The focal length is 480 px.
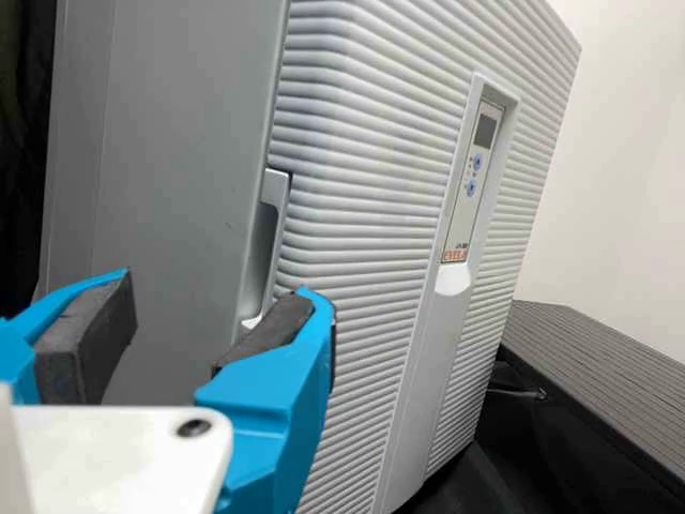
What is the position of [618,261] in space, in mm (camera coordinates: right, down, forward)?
(476, 14, 826)

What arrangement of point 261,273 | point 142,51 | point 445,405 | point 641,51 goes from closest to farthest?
1. point 261,273
2. point 142,51
3. point 445,405
4. point 641,51

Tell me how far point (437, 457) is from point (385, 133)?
0.304m

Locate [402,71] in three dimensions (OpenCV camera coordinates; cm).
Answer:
(3.2, -9.2, 24.3)

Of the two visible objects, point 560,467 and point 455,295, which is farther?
point 560,467

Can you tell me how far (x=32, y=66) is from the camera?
1.921 ft

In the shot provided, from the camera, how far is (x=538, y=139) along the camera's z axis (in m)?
0.384

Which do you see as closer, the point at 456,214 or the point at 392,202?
the point at 392,202

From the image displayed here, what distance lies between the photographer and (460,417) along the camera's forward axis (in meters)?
0.438

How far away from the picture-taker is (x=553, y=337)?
1.739 ft

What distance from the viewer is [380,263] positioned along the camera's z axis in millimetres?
276

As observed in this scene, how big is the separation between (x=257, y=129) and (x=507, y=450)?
0.450 m

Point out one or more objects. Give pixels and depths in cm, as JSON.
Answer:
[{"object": "handle", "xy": [276, 192], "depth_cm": 23.4}]

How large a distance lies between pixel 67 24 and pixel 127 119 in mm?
139

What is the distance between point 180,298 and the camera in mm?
296

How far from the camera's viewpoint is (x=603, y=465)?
20.75 inches

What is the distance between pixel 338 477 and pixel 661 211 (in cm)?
76.4

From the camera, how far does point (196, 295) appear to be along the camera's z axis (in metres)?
0.284
